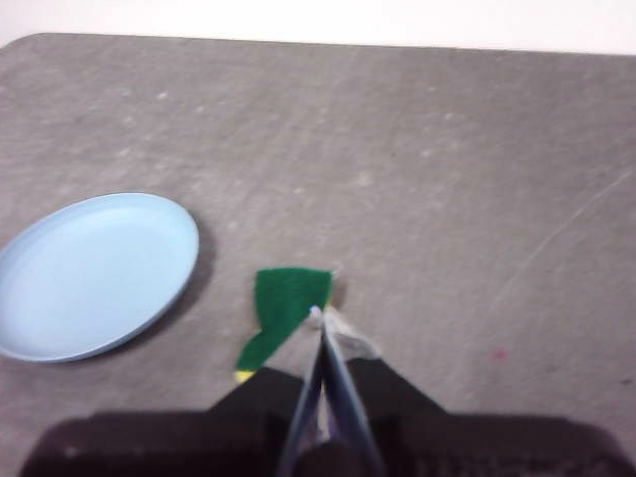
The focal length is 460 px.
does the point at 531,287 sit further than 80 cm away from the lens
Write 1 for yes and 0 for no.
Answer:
0
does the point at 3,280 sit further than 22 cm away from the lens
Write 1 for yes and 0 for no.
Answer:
1
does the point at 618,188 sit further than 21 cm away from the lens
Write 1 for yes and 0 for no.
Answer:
1
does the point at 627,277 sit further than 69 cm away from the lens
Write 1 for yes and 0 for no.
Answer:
0
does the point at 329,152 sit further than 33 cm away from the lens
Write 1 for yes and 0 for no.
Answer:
1
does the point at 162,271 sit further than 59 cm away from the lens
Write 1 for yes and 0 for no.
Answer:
0
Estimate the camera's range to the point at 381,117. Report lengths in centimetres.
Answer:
61.8 cm
